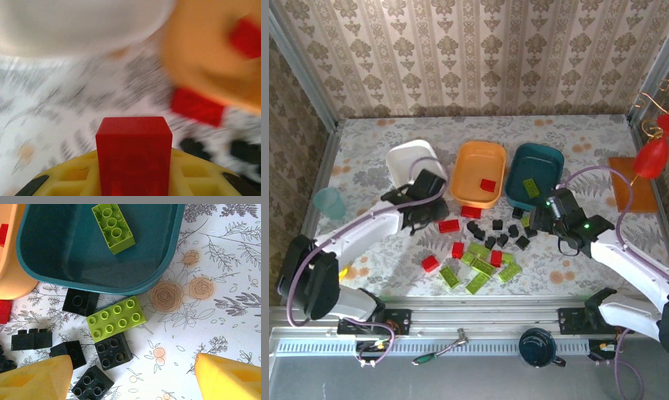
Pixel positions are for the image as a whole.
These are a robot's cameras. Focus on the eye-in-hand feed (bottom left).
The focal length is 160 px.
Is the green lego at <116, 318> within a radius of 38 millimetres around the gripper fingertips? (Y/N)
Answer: N.
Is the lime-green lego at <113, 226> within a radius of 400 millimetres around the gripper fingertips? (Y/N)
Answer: Y.
